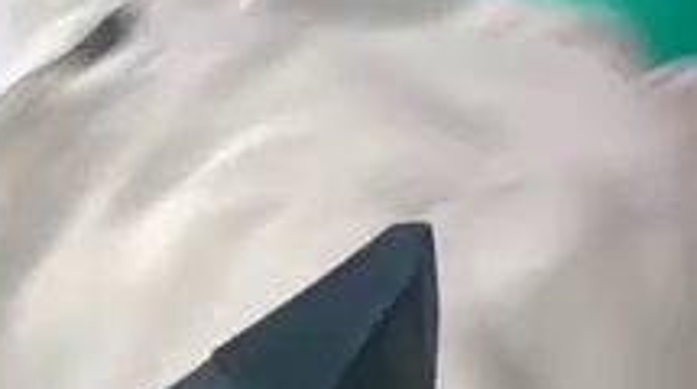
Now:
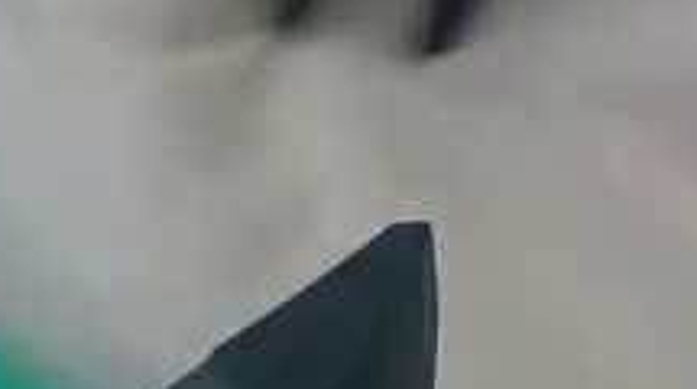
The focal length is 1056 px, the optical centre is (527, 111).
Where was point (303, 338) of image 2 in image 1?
on the gripper
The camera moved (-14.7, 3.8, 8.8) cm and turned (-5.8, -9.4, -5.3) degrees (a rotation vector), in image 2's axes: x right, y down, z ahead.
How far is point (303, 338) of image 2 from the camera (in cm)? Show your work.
Same point in image 1: it moves with the camera, so can't triangulate
Depth by eye ≈ 7.7 cm
